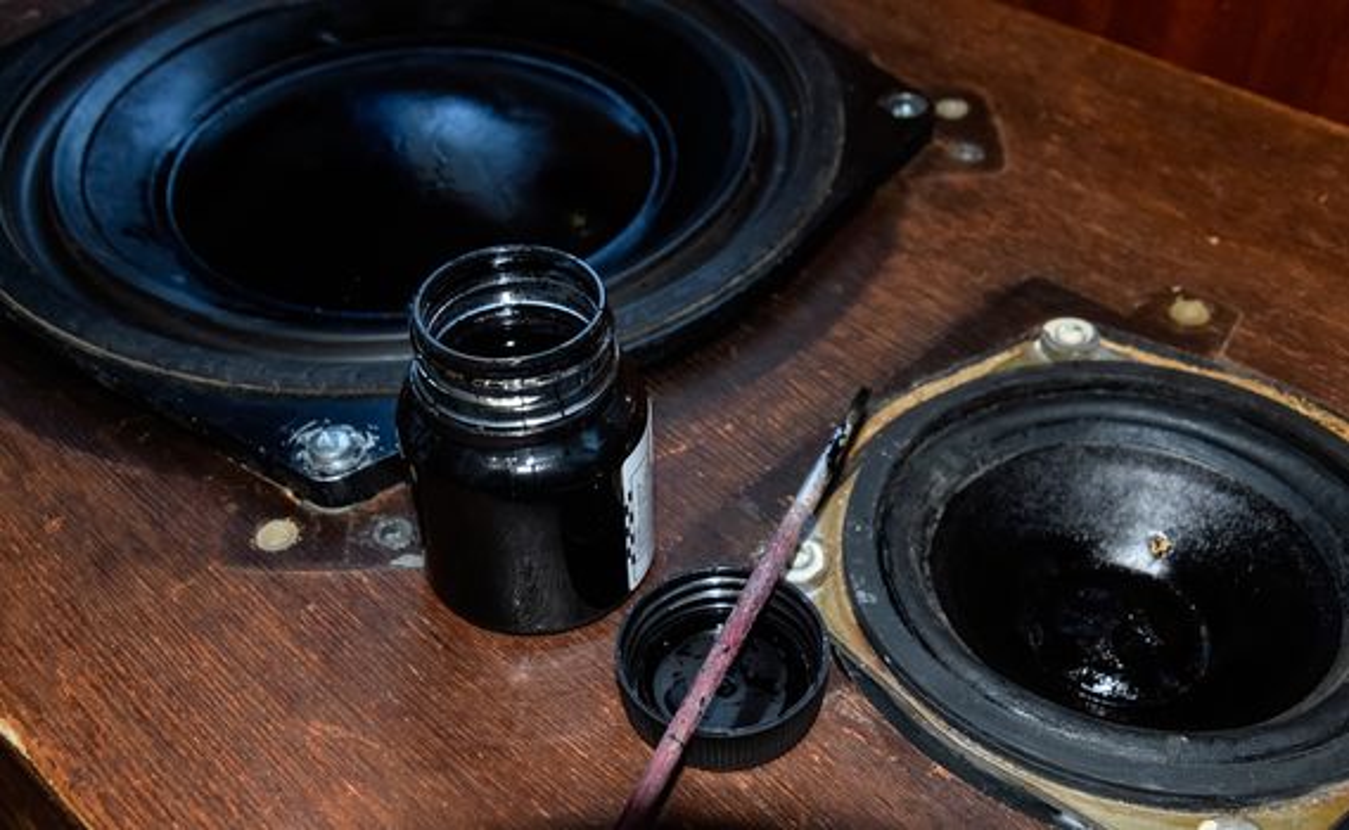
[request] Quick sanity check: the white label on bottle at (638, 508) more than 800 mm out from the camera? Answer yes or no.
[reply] No.
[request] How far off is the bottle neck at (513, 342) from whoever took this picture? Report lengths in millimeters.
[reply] Measured from the camera, the bottle neck at (513, 342) is 484 mm away.
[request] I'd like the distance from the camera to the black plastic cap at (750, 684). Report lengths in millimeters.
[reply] The camera depth at the black plastic cap at (750, 684) is 478 mm.
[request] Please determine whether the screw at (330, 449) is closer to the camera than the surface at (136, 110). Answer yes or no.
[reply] Yes.
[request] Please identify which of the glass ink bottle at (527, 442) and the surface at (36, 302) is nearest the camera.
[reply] Of the glass ink bottle at (527, 442) and the surface at (36, 302), nearest the camera position is the glass ink bottle at (527, 442).
